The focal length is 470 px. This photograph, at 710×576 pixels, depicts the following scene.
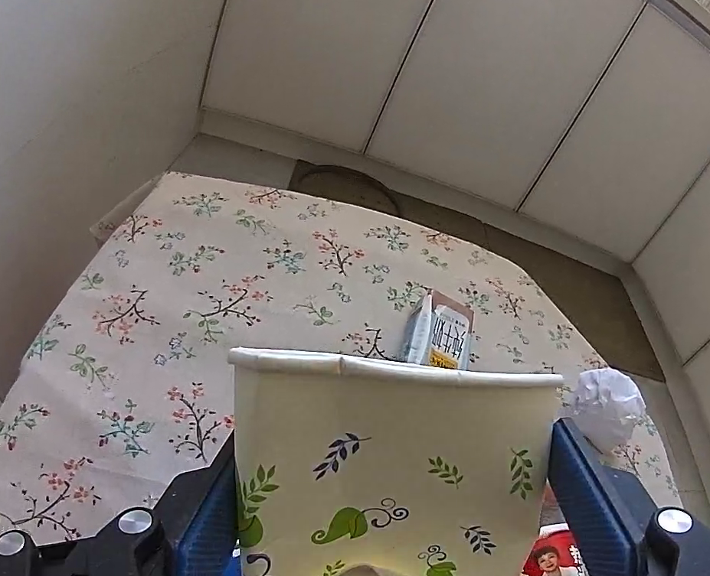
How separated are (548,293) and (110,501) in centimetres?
101.6

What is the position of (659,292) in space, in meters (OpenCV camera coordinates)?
(0.772, 0.005, 1.030)

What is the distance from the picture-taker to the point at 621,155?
3.156 feet

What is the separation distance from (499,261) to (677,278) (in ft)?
2.451

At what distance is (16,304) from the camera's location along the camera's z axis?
45.7 centimetres

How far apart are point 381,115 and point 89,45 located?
25.90 inches

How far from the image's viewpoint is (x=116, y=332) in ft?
1.072

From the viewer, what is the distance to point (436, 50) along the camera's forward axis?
859 millimetres

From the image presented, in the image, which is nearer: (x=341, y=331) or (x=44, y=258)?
(x=341, y=331)

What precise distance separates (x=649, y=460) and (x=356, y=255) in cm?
37.6

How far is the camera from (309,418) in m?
0.093

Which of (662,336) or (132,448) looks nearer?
(132,448)

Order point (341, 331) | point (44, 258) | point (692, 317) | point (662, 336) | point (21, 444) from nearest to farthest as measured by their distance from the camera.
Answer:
1. point (21, 444)
2. point (341, 331)
3. point (44, 258)
4. point (692, 317)
5. point (662, 336)

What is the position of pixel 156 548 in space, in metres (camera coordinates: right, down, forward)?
(-0.036, 0.044, 0.068)

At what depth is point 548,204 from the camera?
1081 mm

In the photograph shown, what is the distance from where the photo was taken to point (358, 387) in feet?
0.313

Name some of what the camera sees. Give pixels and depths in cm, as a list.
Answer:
- crushed cream paper cup (394, 483): 9.6 cm

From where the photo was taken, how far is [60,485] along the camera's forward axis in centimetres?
23.2
